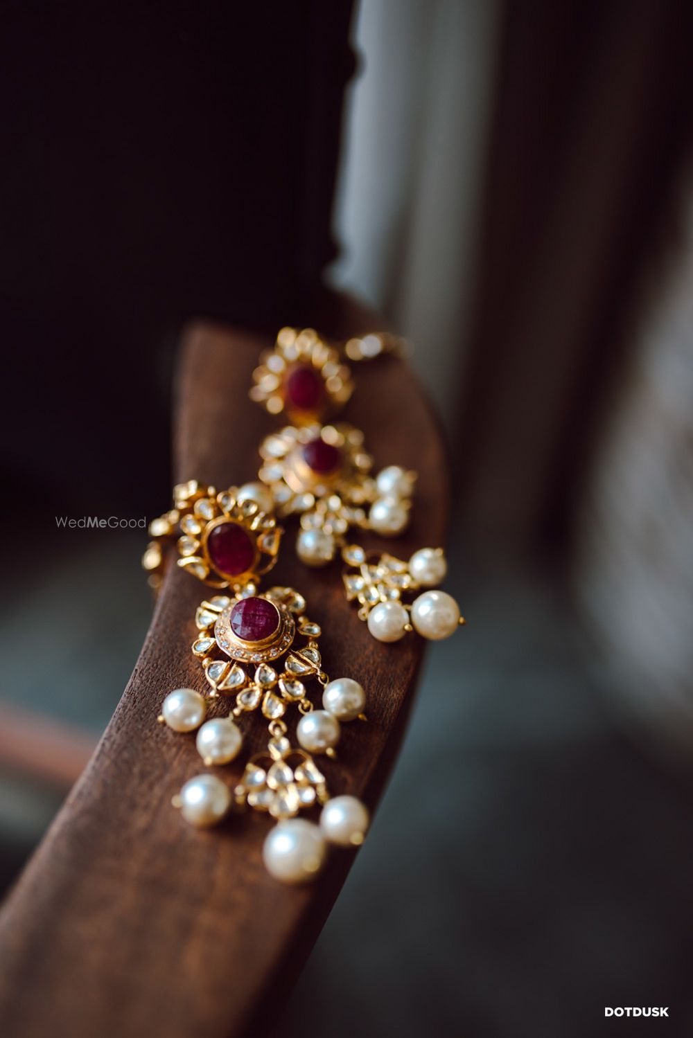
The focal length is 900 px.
| Euclidean the floral gold setting seen at [216, 534]–the earring seen at [256, 680] | 1.1 inches |
| the earring seen at [256, 680] distance from viewpoint | 6.0 inches |
| sensor-to-white pearl bead seen at [294, 850] distance | 5.3 inches |
